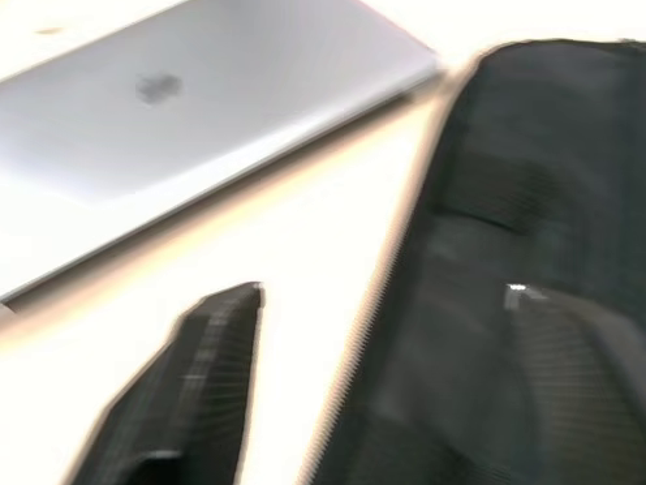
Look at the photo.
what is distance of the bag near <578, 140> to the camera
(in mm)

229 millimetres.

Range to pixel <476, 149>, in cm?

24.0 centimetres.

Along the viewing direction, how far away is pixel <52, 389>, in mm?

204 millimetres.

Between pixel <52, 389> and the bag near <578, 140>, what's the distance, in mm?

250 millimetres.

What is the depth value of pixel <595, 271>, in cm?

19.1 centimetres.

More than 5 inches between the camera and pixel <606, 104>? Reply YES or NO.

YES.

